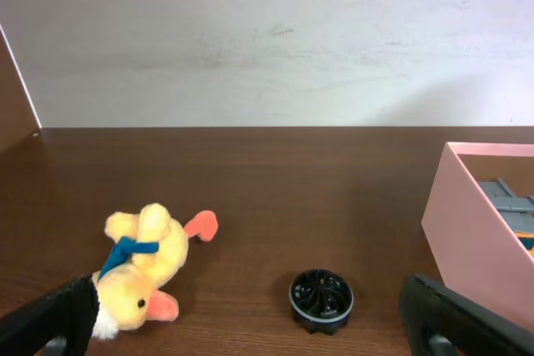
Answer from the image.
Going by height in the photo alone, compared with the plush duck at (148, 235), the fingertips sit lower.
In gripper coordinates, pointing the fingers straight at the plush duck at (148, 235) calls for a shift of 86 mm left and 90 mm down.
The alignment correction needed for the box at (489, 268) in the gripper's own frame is 165 mm right and 79 mm down.
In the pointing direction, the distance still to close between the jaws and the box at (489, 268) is 99 mm.
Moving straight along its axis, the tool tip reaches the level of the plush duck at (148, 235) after 151 mm.
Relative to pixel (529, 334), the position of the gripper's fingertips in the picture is higher.
